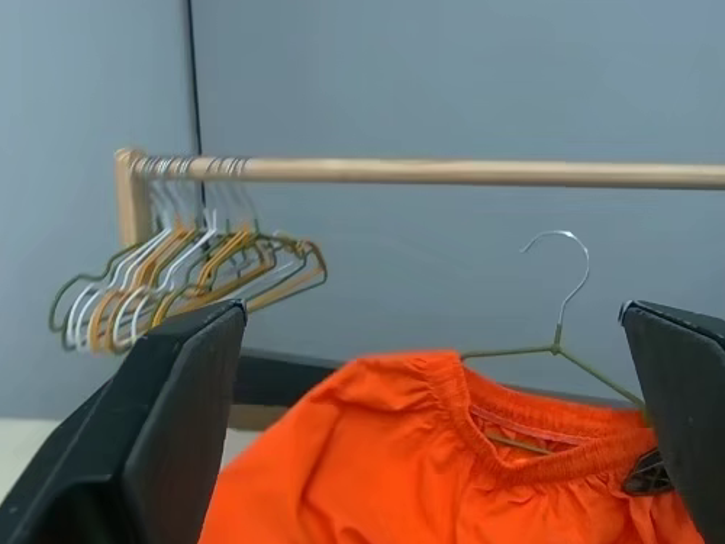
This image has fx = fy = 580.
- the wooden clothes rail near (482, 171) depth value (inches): 24
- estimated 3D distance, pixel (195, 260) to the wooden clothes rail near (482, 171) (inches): 13
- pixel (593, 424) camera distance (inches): 15
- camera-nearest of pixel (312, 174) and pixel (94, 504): pixel (94, 504)
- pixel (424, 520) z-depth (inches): 14
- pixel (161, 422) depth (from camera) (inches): 3
